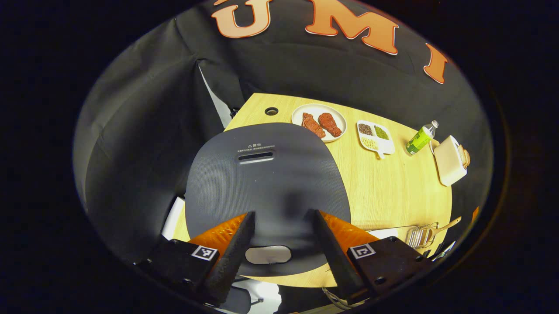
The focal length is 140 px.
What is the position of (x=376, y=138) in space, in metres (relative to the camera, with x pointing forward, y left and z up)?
(0.450, -0.381, 0.093)

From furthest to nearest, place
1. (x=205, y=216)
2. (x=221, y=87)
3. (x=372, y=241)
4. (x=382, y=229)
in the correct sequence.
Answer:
(x=221, y=87)
(x=382, y=229)
(x=205, y=216)
(x=372, y=241)

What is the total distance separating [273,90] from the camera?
664 millimetres

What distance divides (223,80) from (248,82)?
0.187 meters

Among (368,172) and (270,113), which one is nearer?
(368,172)

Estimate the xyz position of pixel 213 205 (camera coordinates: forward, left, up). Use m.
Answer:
(0.159, 0.087, -0.069)

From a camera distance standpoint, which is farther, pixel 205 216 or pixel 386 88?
pixel 386 88

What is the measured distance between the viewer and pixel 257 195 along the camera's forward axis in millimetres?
167

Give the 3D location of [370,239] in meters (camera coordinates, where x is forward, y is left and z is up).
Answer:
(0.075, -0.072, -0.073)

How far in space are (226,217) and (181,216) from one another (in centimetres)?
33.0

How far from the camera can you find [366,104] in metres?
0.540

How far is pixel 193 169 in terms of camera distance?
0.186m

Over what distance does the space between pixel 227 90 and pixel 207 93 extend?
0.158 meters

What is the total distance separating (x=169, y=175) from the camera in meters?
0.652

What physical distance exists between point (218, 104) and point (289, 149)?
97.0cm

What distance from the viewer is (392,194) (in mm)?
344

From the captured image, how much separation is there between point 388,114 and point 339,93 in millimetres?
279

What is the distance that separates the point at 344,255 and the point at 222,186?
0.543 feet

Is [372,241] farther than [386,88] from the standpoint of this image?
No

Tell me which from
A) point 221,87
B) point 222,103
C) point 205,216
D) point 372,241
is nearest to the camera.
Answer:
point 372,241

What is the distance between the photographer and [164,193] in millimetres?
614

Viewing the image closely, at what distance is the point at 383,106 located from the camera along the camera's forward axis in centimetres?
49.0

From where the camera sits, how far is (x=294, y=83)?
57.8 cm
